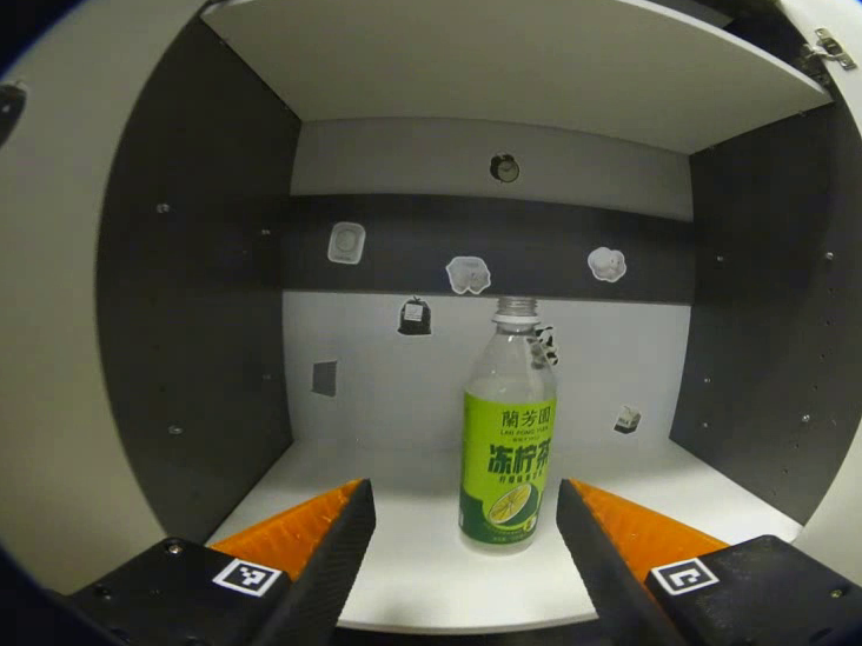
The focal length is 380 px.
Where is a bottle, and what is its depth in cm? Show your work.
Position in the image: (512, 388)
Edges: (464, 421), (552, 425)
Apparent size = √((552 − 464)² + (425 − 421)²) = 88 px
Real size ≈ 5.7 cm
Distance from the camera = focal length × real size / apparent size = 380 × 5.7 / 88 = 24.6 cm
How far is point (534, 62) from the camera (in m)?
0.241
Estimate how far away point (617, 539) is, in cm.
9.4
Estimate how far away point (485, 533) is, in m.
0.237
